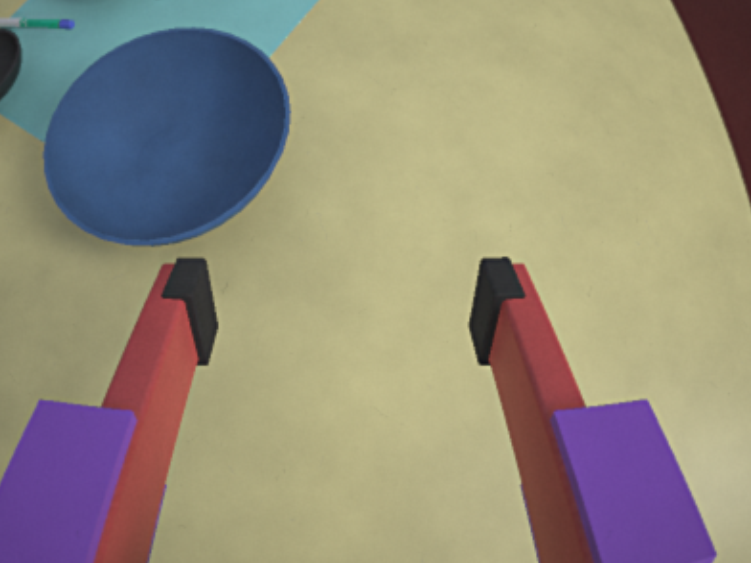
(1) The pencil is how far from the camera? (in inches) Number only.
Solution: 15.4
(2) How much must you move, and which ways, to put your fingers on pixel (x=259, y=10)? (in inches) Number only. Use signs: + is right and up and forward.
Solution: -2.6, +0.8, +12.7
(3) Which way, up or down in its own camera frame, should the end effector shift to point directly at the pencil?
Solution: up
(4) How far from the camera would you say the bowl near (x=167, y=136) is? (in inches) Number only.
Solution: 13.5
